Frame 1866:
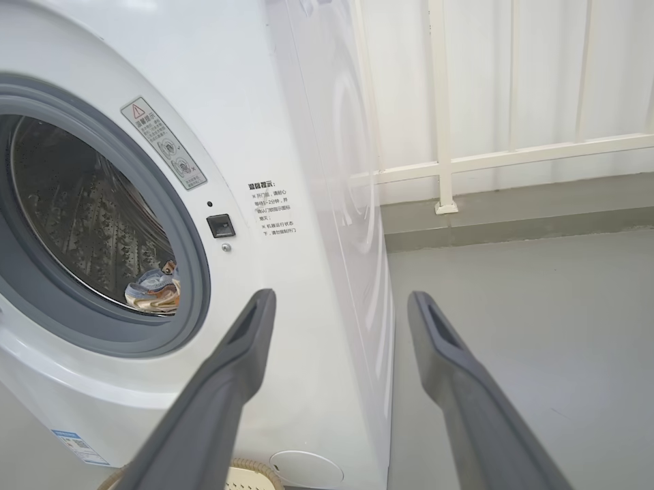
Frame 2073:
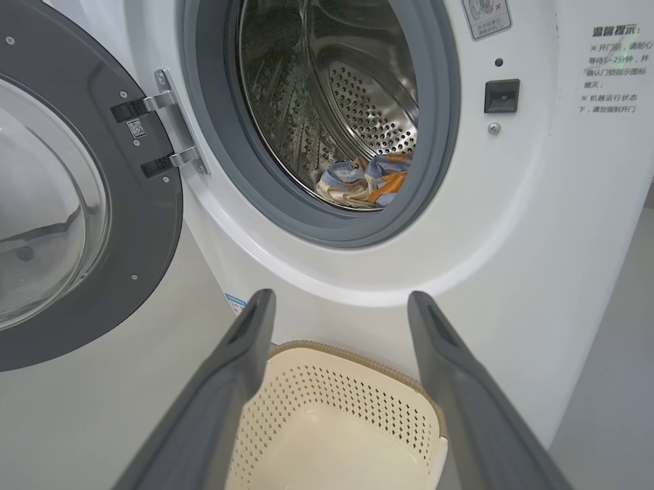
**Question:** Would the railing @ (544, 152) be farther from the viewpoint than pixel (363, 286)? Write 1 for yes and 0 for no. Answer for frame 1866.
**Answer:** 1

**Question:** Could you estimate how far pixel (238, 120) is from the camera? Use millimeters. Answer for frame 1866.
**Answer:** Its depth is about 237 millimeters.

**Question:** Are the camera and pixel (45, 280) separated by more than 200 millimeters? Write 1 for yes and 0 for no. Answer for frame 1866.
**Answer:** 1

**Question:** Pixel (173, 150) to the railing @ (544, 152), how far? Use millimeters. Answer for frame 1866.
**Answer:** Close to 984 millimeters.

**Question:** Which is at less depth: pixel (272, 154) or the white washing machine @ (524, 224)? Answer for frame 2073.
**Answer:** The white washing machine @ (524, 224) is closest.

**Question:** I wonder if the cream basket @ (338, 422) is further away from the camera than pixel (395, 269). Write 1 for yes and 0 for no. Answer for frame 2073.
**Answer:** 1

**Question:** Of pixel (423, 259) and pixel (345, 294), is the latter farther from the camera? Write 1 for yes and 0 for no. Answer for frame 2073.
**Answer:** 1

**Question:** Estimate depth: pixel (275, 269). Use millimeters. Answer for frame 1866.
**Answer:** It's 295 millimeters away.

